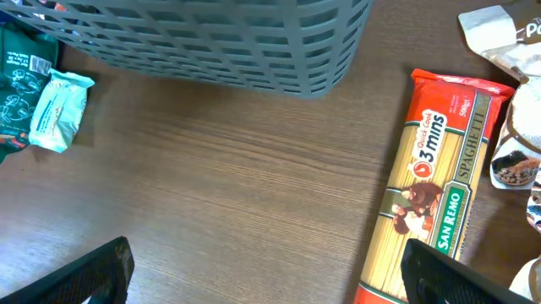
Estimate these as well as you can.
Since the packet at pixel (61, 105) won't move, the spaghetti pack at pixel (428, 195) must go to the left in the image to meet it.
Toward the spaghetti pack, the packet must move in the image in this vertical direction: down.
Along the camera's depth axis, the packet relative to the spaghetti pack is farther.
